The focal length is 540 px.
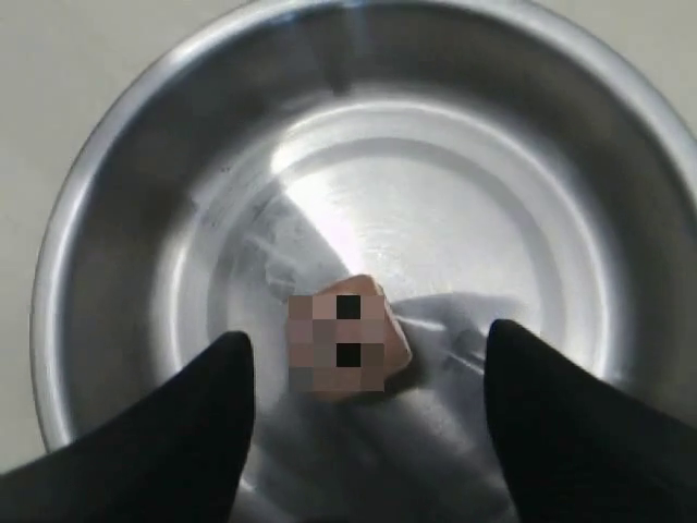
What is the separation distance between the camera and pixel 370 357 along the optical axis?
0.139 metres

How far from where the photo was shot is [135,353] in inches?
6.73

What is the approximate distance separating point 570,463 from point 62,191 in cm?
14.2

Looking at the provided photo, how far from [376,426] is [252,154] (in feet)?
0.322

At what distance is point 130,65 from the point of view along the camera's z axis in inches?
7.89

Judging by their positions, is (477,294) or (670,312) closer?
(670,312)

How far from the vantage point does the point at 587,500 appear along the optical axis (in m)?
0.073

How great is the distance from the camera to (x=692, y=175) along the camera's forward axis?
132mm

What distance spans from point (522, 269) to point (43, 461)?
13.8 centimetres

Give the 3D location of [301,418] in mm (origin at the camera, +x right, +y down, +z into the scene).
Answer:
(-15, 57, 172)

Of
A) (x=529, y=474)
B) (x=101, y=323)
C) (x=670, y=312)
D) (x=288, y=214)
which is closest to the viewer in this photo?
(x=529, y=474)

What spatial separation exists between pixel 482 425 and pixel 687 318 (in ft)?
0.210

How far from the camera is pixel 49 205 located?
0.196 meters

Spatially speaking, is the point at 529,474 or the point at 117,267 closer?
the point at 529,474

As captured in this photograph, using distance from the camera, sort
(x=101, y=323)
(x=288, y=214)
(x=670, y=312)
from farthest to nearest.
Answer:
(x=288, y=214) > (x=101, y=323) > (x=670, y=312)

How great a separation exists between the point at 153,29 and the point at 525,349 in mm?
176

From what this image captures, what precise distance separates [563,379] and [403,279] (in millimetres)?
88

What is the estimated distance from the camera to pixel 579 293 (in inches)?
6.44

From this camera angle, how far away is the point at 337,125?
18.4 cm

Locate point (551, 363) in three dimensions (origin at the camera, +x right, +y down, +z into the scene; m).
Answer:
(0.035, 0.021, 0.094)

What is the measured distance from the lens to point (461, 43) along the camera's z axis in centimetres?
16.1

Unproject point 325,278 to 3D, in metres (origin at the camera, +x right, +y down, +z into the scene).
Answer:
(-0.007, 0.013, 0.177)

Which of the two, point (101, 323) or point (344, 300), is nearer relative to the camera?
point (344, 300)
